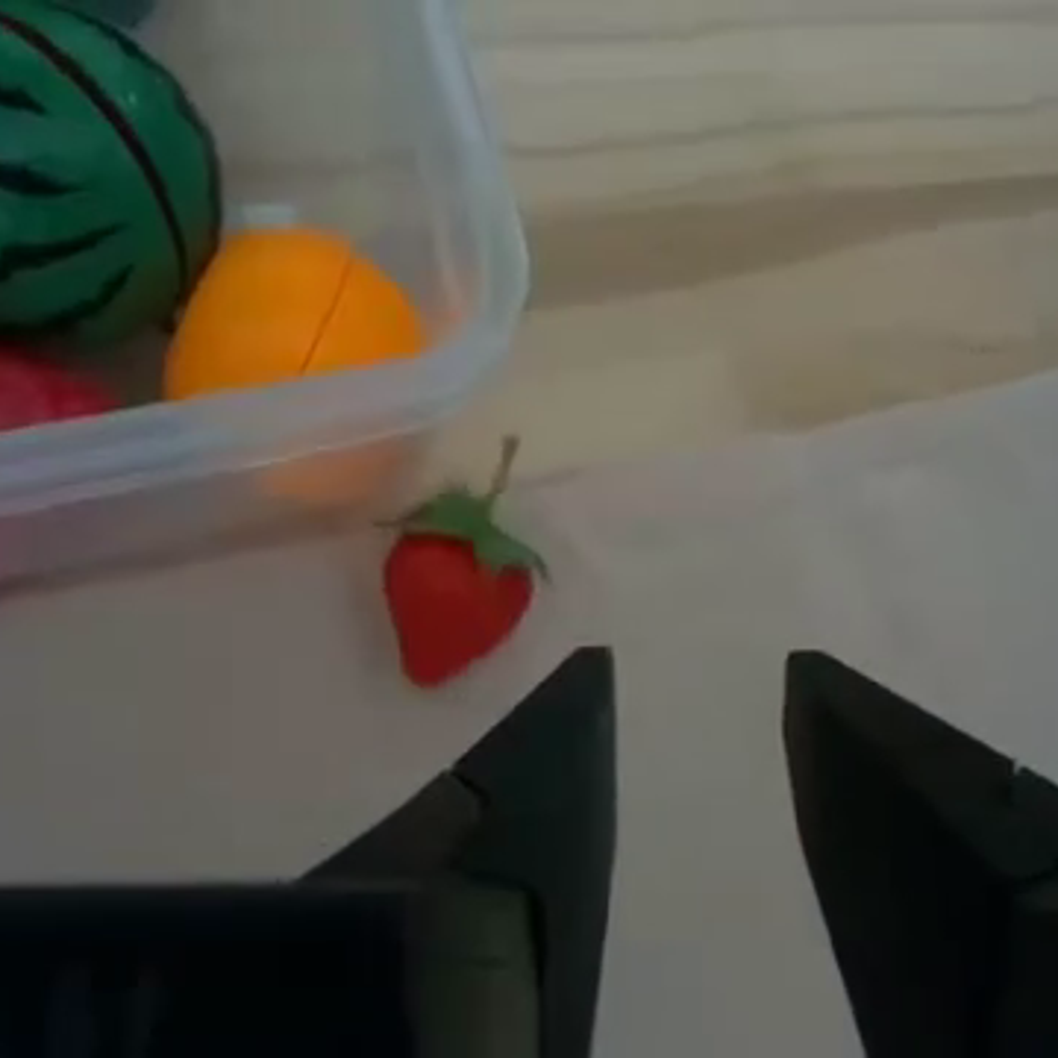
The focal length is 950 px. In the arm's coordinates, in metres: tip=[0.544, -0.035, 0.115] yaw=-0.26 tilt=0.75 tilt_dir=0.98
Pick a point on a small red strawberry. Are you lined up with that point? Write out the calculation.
Small red strawberry: at (454, 589)
Where the gripper would land if lowered vertically: (514, 791)
Offset right in the picture ≈ -0.018 m
Offset up in the picture ≈ 0.041 m
Picture right, in the arm's axes = (cos(yaw), sin(yaw)) = (cos(-0.26), sin(-0.26)) = (0.966, -0.257)
Picture up, in the arm's axes = (-sin(yaw), cos(yaw)) = (0.257, 0.966)
Move = offset right × picture right + offset up × picture up = -0.018 × (0.966, -0.257) + 0.041 × (0.257, 0.966) = (-0.007, 0.044) m
New position = tip + move = (0.544, -0.035) + (-0.007, 0.044) = (0.537, 0.009) m
Distance to move = √((-0.007)² + 0.044²) = 0.045 m
Lined up (within 0.02 m)? 0.045 ≥ 0.02, so no
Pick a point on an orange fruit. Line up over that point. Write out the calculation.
Orange fruit: at (295, 310)
Where the gripper would land if lowered vertically: (514, 791)
Offset right in the picture ≈ -0.055 m
Offset up in the picture ≈ 0.084 m
Picture right, in the arm's axes = (cos(yaw), sin(yaw)) = (cos(-0.26), sin(-0.26)) = (0.966, -0.257)
Picture up, in the arm's axes = (-sin(yaw), cos(yaw)) = (0.257, 0.966)
Move = offset right × picture right + offset up × picture up = -0.055 × (0.966, -0.257) + 0.084 × (0.257, 0.966) = (-0.032, 0.095) m
New position = tip + move = (0.544, -0.035) + (-0.032, 0.095) = (0.512, 0.060) m
Distance to move = √((-0.032)² + 0.095²) = 0.100 m
Lined up before moving (within 0.02 m)? 0.100 ≥ 0.02, so no
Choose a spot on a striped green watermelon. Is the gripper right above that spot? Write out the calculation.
Striped green watermelon: at (30, 171)
Where the gripper would land if lowered vertically: (514, 791)
Offset right in the picture ≈ -0.097 m
Offset up in the picture ≈ 0.088 m
Picture right, in the arm's axes = (cos(yaw), sin(yaw)) = (cos(-0.26), sin(-0.26)) = (0.966, -0.257)
Picture up, in the arm's axes = (-sin(yaw), cos(yaw)) = (0.257, 0.966)
Move = offset right × picture right + offset up × picture up = -0.097 × (0.966, -0.257) + 0.088 × (0.257, 0.966) = (-0.071, 0.110) m
New position = tip + move = (0.544, -0.035) + (-0.071, 0.110) = (0.473, 0.075) m
Distance to move = √((-0.071)² + 0.110²) = 0.131 m
Lined up (within 0.02 m)? 0.131 ≥ 0.02, so no
